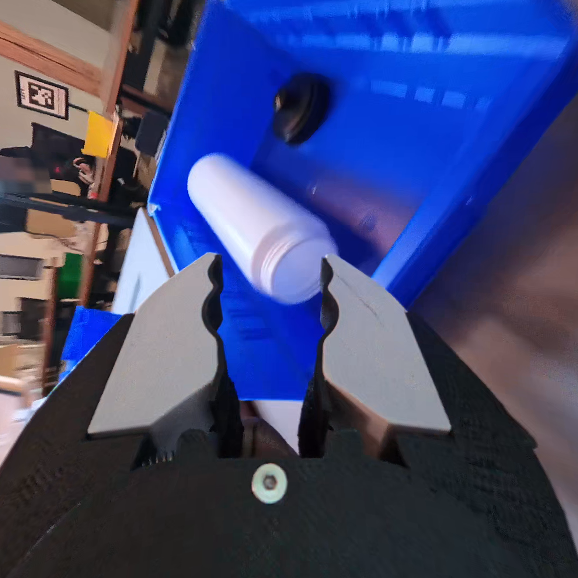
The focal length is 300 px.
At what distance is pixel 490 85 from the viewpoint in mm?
155

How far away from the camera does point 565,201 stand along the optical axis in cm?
14.7

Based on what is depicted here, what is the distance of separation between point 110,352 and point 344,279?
7.7cm

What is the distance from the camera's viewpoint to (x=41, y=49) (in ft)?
5.836

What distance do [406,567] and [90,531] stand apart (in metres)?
0.046

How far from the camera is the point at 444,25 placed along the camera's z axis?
0.444 ft

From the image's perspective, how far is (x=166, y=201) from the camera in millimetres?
349

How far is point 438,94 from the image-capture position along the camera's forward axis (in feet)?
0.629

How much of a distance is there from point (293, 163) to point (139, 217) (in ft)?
1.590

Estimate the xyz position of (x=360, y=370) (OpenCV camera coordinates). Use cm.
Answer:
(1.7, 2.0, 7.5)

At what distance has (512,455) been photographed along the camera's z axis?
0.060 metres

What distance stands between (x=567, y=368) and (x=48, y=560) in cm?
18.7

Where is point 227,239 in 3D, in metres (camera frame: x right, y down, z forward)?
(-0.047, -0.038, 0.218)

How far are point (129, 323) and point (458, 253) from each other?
17.7cm

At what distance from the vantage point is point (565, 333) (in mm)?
143

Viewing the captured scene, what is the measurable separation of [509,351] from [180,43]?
2.210 metres

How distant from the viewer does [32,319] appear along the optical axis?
2701 mm

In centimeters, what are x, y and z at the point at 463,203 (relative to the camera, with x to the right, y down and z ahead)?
(7.9, -3.9, 13.9)
